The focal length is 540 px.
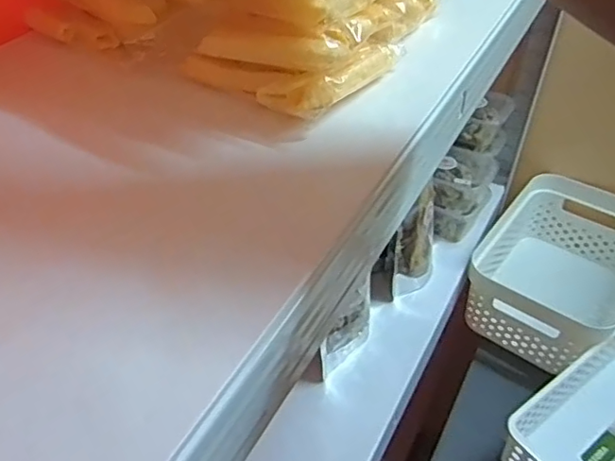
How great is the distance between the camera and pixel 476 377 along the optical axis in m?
0.744

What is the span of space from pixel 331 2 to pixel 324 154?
3.12 inches

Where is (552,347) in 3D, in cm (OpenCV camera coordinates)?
(29.8, 14.2, 72.4)

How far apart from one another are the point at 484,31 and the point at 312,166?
181 mm

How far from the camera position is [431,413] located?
1.069 metres

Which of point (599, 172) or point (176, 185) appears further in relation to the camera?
point (599, 172)

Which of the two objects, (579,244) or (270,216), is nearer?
(270,216)

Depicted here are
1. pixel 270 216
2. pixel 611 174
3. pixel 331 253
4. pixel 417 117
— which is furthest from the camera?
pixel 611 174

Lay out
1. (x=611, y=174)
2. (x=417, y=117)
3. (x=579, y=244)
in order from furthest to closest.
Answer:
(x=579, y=244) → (x=611, y=174) → (x=417, y=117)

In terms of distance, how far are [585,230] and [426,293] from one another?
0.316 m

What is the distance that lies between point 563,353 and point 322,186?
1.905 feet

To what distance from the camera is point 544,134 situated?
32.13 inches

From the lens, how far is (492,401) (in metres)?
0.721

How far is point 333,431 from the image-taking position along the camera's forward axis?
587mm

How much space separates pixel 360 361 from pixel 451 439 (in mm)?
146

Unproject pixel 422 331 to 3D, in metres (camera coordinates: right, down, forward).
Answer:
(0.133, 0.117, 0.673)

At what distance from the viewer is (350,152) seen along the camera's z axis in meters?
0.265

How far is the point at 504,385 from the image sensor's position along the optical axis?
73.7 centimetres

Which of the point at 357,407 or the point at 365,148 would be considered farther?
the point at 357,407

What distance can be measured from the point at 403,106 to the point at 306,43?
65 millimetres

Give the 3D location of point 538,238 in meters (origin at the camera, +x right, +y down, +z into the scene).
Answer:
(0.365, 0.009, 0.923)

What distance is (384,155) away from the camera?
26.3cm

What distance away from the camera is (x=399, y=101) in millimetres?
298
